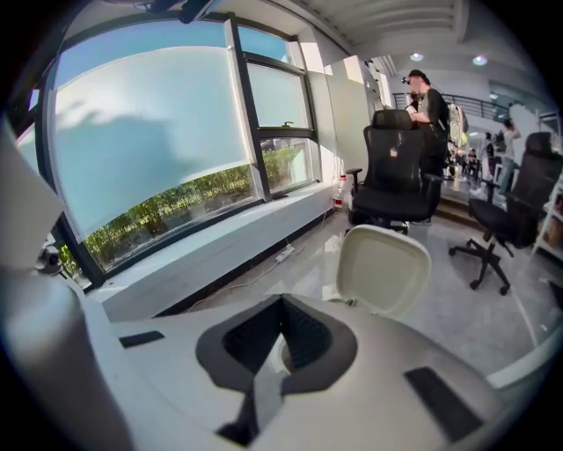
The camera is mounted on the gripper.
**So how far is the spot at pixel column 241, row 207 from the spot at pixel column 371, row 254 (metres)? Round it.**
They're about 1.10 m apart.

**What depth would a depth sensor at the camera report for the spot at pixel column 371, row 254 (metres)? Round it.**
That's 0.25 m.

**At what distance from the camera does the spot at pixel column 174, row 232 appear (metres)? Round it.**
It's 0.89 m away.

**Distance of the spot at pixel column 242, row 210 from the lens (metres)? Round it.**
Approximately 1.17 m.

